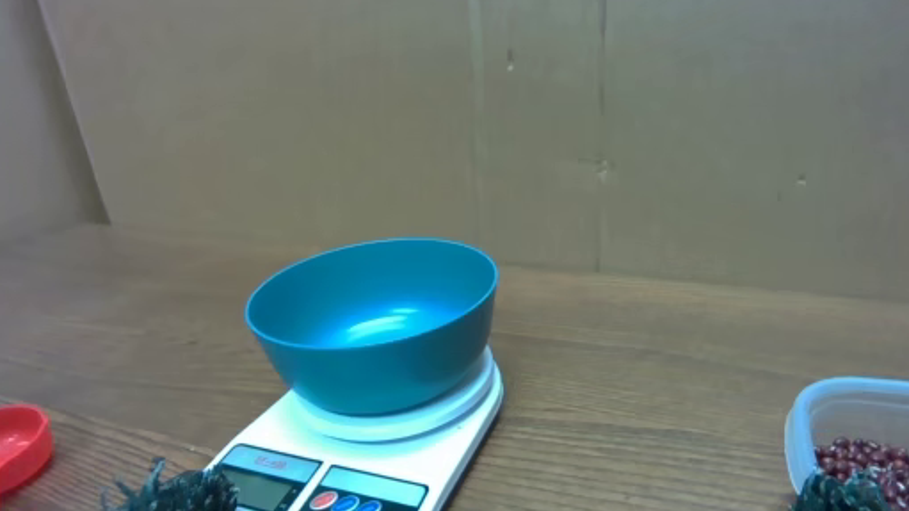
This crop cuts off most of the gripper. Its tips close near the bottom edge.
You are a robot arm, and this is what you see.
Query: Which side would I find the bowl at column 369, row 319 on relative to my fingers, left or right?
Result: Left.
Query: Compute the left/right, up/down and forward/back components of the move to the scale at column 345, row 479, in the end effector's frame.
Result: Left 0.102m, down 0.171m and forward 0.190m.
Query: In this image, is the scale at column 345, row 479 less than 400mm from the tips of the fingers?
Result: Yes.
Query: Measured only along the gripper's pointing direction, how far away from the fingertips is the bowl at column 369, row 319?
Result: 0.338m.
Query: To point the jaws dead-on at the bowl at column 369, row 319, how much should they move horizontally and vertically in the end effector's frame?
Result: Left 0.120m and down 0.141m.
